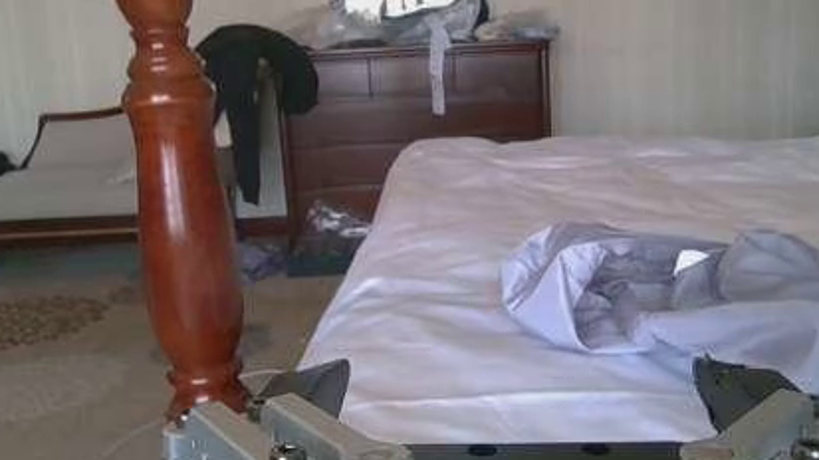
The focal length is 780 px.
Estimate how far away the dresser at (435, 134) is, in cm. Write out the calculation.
Real span ≈ 116.6 cm
Opposite edges: (282, 144), (551, 128)
Apparent span = √((551 - 282)² + (144 - 128)²) = 269 px
Depth = focal length · real span / apparent span = 780 · 116.6 / 269 = 338.1 cm
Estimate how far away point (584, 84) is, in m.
3.875
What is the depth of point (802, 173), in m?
1.375
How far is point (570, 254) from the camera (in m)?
0.588
